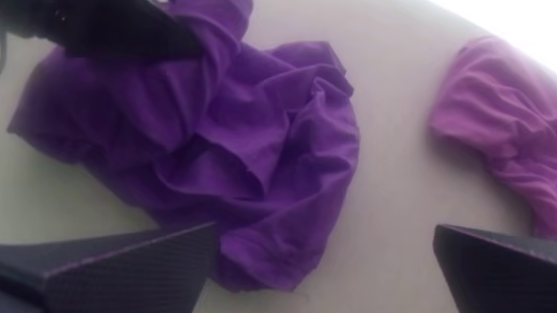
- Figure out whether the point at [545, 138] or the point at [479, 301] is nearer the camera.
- The point at [479, 301]
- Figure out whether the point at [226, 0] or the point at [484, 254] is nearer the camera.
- The point at [484, 254]
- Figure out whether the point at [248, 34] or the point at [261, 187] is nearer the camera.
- The point at [261, 187]
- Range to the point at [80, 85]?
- Approx. 0.202 m
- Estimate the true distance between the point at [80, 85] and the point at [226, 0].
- Approx. 0.111 m
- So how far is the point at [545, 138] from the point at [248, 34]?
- Approx. 0.286 m
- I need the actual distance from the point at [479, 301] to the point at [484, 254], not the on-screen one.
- Approx. 0.013 m
